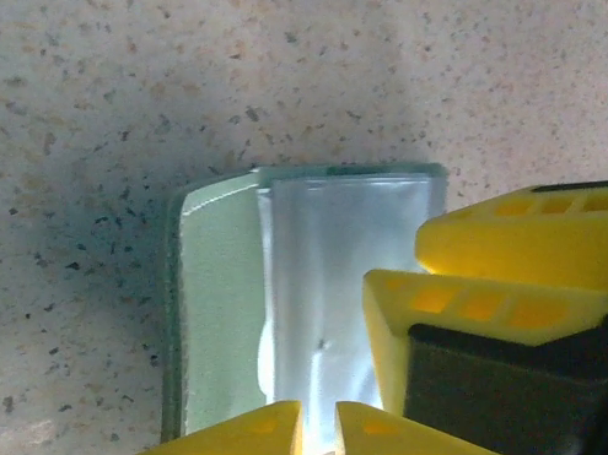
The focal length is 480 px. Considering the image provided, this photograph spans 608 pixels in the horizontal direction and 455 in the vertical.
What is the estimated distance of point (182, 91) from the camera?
0.127 meters

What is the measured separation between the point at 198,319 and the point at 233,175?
0.041 m

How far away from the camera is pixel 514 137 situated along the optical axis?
22.9cm

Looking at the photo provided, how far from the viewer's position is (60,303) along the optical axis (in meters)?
0.116

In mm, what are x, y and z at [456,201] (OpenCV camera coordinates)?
(66, -11, 208)

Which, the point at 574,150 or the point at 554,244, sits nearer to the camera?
the point at 554,244

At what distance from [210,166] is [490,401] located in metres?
0.092

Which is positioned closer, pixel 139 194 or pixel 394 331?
pixel 394 331

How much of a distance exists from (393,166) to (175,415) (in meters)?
0.113

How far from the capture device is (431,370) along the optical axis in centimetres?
9.5

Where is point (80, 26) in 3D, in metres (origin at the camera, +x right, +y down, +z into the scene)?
(-0.051, -0.045, 0.110)

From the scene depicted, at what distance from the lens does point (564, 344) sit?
82mm

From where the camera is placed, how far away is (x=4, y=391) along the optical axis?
0.362 feet

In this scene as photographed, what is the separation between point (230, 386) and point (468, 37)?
16.3 centimetres

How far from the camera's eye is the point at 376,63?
16.7 centimetres

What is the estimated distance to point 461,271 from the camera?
146 mm

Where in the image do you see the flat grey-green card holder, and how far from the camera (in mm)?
[214,299], 133 mm

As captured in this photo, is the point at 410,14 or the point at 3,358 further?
the point at 410,14
